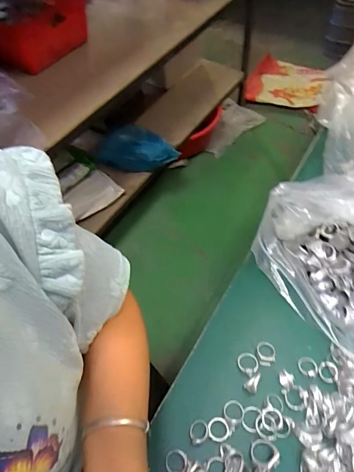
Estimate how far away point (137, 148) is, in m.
1.237
